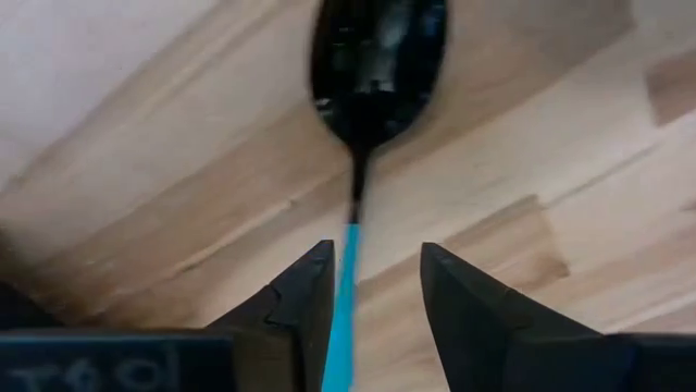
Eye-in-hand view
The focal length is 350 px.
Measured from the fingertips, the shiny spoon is 6 cm away.
